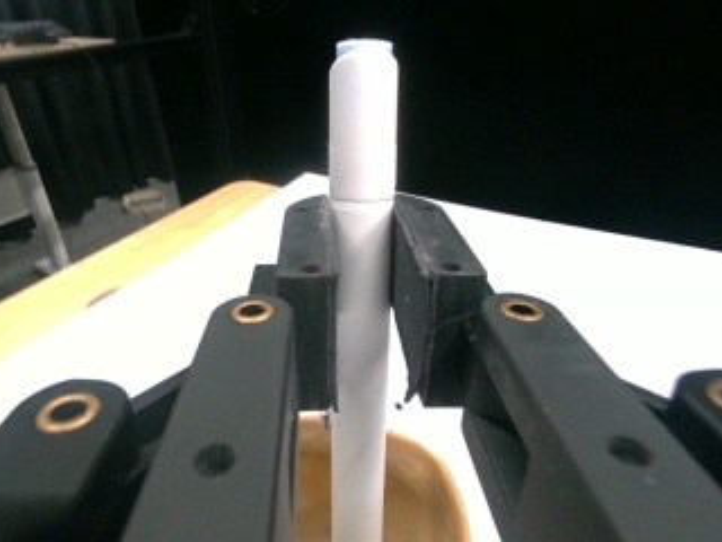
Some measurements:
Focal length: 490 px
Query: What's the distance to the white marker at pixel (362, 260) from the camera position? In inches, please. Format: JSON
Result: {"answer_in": 3.9}
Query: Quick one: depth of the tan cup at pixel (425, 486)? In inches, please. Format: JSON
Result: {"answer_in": 5.6}
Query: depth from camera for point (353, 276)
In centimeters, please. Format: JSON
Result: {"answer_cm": 10.1}
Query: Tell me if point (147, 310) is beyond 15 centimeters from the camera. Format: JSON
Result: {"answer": true}
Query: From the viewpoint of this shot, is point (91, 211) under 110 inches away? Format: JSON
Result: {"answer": true}
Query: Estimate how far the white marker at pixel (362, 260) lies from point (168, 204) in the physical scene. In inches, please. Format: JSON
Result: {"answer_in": 84.0}
